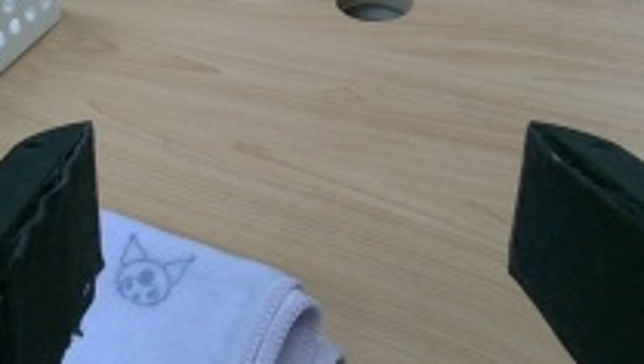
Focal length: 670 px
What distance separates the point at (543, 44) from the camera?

39.7 cm

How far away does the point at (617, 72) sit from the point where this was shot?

37.8 cm

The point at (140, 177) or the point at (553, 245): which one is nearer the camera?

The point at (553, 245)

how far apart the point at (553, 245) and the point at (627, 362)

1.7 cm

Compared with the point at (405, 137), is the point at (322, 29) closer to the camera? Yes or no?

No

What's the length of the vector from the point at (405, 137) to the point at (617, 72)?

13.0 cm

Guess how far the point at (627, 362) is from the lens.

7.9 cm

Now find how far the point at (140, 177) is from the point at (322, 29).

15.5 cm

